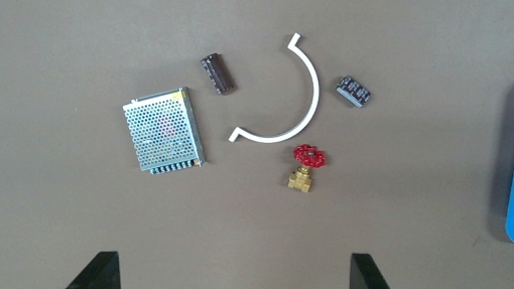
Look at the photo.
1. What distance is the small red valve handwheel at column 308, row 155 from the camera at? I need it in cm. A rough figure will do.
61 cm.
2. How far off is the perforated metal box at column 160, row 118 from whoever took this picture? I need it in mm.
616 mm.
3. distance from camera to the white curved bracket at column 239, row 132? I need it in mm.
623 mm.
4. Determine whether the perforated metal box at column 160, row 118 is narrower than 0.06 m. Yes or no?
No.
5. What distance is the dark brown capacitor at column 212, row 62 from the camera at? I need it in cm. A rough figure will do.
61 cm.
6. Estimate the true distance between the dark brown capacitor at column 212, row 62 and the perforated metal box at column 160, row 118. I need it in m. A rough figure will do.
0.12 m.
